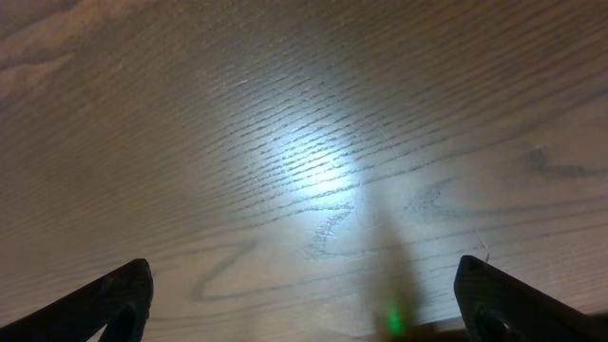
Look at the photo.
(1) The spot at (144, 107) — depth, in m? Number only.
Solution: 0.205
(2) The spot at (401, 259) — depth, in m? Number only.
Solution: 0.260
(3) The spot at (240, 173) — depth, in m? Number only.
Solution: 0.226
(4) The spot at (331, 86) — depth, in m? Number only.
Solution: 0.188
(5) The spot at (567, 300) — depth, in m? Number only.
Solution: 0.271
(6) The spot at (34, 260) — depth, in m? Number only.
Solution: 0.299
